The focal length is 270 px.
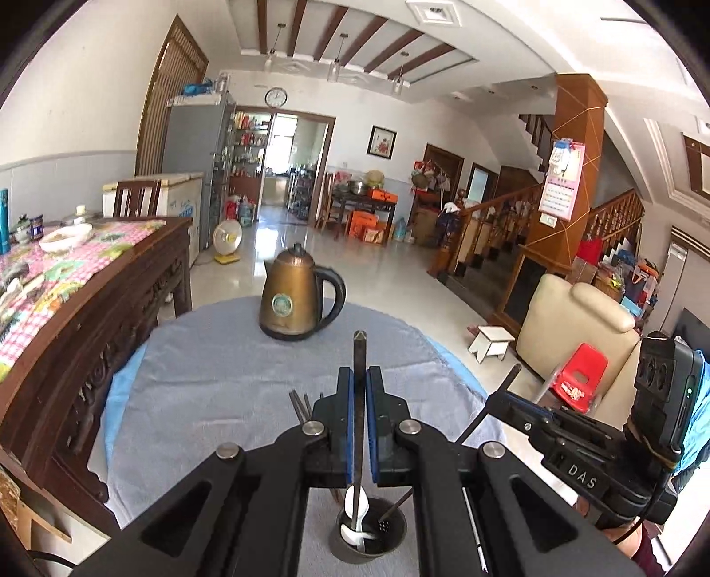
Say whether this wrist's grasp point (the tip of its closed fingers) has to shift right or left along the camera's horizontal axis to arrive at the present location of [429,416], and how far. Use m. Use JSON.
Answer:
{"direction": "right", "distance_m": 0.161}

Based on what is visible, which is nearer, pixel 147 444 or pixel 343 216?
pixel 147 444

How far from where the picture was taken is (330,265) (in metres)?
3.129

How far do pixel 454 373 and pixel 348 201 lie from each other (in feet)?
13.390

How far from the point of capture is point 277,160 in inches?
170.35

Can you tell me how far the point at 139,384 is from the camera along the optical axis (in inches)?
16.05

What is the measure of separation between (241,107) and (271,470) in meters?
5.004

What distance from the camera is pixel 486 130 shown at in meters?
4.308

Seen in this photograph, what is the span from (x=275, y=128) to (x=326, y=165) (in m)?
1.203

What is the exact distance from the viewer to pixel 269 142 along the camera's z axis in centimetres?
386.0

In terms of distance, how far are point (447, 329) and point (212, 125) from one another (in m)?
3.114

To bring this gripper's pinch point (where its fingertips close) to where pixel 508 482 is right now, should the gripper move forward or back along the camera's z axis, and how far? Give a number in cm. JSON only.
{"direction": "back", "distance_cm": 7.8}

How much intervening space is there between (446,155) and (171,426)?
5.826m

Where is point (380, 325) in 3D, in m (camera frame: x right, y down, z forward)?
(0.081, 0.065, 0.851)

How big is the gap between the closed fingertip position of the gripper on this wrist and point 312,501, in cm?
33.1

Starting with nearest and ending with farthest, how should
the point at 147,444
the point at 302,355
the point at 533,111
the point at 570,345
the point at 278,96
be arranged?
the point at 147,444, the point at 302,355, the point at 570,345, the point at 533,111, the point at 278,96

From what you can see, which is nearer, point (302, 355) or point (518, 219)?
point (302, 355)

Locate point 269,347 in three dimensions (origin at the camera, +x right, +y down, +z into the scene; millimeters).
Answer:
(-206, 104, 636)

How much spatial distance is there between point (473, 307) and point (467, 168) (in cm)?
376.2

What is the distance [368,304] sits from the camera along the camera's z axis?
2.421 m

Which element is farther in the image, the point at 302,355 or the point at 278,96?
the point at 278,96

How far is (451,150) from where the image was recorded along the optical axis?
463.8 cm

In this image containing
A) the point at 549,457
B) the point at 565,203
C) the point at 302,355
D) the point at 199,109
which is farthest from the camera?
the point at 199,109

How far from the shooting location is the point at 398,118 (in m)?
4.098

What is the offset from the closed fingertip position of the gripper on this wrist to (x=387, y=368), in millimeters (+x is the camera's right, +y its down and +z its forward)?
(82, 123, 535)

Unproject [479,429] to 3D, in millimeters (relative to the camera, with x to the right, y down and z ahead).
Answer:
(278, 275, 512)

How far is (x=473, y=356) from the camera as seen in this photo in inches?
76.99
